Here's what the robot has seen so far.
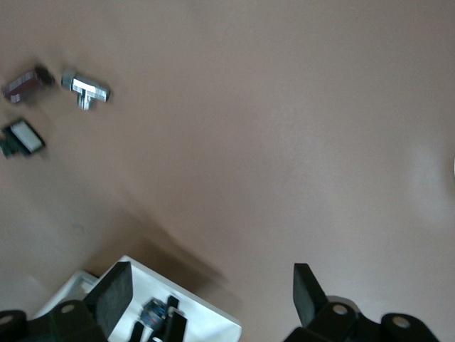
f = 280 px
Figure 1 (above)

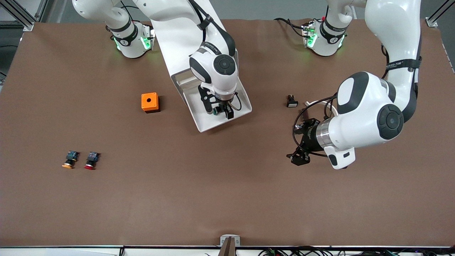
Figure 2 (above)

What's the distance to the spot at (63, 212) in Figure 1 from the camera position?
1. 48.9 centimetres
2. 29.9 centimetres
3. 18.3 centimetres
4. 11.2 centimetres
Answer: 1
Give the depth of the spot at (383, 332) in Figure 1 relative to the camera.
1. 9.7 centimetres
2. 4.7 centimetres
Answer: 1
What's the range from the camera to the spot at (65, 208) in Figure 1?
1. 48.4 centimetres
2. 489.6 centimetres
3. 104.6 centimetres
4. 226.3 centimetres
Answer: 1
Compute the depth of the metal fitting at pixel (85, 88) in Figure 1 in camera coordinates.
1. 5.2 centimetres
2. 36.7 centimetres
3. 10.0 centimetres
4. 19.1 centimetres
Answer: 2
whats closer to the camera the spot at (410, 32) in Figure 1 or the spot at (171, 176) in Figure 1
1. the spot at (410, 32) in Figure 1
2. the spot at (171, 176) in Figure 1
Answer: 1
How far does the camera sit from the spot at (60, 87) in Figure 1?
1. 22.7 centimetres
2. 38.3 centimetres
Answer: 2
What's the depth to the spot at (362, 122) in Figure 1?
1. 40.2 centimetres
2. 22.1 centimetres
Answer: 1
